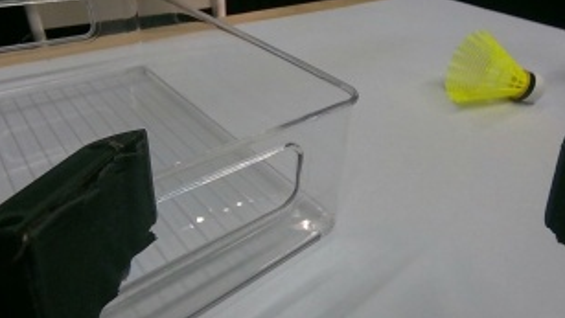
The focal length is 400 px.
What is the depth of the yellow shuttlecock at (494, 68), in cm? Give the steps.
Actual span ≈ 5.0 cm
Edges: (494, 39), (494, 98)
Apparent span = 98 - 39 = 59 px
Distance from the camera = focal length × actual span / apparent span = 400 × 5.0 / 59 = 33.9 cm
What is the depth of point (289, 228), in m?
0.18
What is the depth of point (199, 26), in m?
0.27
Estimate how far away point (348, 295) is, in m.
0.18
